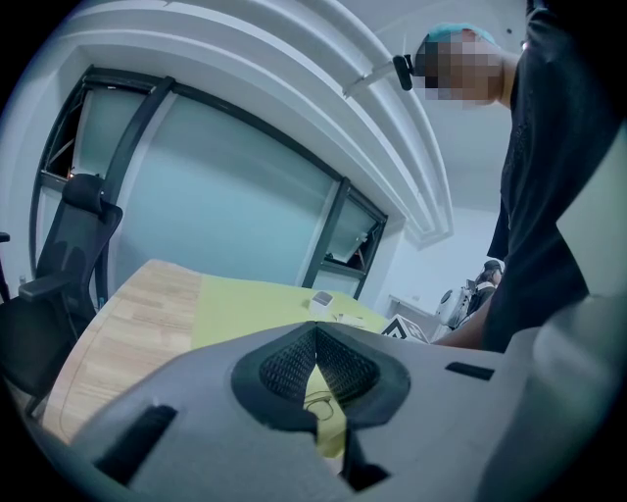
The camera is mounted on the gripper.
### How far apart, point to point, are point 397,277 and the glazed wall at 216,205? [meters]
2.385

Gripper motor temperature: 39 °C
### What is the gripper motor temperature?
The gripper motor temperature is 39 °C.

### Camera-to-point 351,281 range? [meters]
2.005

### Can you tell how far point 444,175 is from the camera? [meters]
0.959

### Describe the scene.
A fisheye view shows a room with a wooden table partly covered by a yellow-green surface, with a few small items on it. A black office chair stands on the left in front of large frosted panes with dark frames. On the right, a person in dark clothing stands close by, and grey gripper parts fill the bottom of the view.

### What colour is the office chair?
The office chair is black.

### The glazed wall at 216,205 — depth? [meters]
0.894

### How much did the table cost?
The photo can't show what the table cost.

